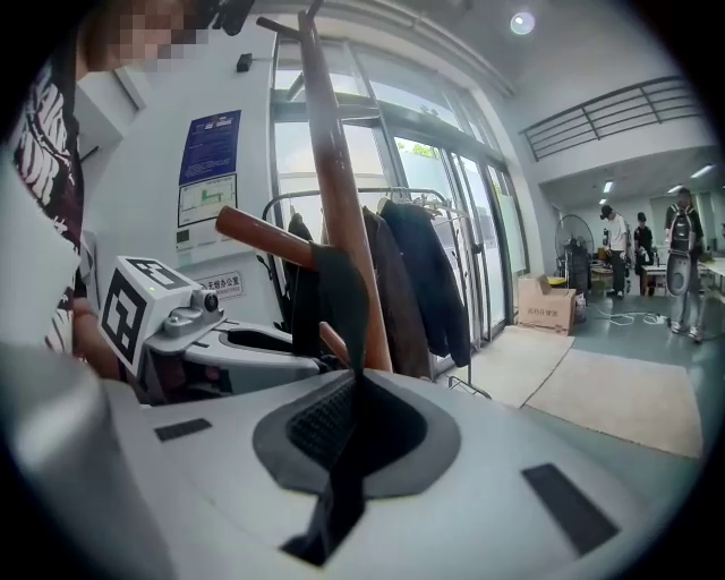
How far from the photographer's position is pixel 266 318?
671 millimetres

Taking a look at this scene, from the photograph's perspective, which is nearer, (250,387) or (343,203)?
(250,387)

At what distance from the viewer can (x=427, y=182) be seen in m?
1.425

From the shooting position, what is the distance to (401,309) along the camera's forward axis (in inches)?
23.21

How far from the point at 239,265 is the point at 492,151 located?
3.490m

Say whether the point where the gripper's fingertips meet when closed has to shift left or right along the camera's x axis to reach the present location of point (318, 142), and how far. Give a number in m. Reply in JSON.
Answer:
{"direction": "left", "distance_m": 0.034}

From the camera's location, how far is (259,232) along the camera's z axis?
91mm

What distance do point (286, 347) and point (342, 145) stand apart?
201 millimetres

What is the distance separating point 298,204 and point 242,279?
41.9 centimetres

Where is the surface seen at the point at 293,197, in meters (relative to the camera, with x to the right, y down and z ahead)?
(-0.298, -0.396, 0.668)

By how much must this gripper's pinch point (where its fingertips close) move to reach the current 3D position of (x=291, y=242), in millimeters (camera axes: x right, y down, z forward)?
(-40, -83, 1)

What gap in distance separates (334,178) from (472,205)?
6.720 feet

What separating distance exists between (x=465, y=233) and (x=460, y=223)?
0.375ft

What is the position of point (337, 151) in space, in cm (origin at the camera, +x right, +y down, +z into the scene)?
(-2.2, -11.8, 12.3)

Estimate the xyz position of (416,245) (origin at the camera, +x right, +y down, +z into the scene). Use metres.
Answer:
(0.205, -0.163, 0.624)

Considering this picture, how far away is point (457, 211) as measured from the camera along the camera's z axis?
749 mm

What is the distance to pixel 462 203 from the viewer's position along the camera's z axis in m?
1.528

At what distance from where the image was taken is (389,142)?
1.179 meters

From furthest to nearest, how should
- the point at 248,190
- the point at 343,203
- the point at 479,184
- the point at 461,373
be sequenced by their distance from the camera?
the point at 479,184, the point at 461,373, the point at 248,190, the point at 343,203

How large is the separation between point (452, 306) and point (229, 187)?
105.2 cm

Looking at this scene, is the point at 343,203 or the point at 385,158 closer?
the point at 343,203

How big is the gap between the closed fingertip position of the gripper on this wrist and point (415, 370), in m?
0.572

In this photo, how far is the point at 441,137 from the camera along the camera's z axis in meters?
1.425

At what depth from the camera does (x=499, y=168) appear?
1.997 metres

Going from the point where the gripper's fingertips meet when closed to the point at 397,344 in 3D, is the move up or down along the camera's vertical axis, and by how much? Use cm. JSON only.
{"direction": "down", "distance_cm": 14.9}

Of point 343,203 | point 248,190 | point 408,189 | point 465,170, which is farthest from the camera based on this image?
point 465,170

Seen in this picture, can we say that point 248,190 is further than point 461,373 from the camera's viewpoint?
No
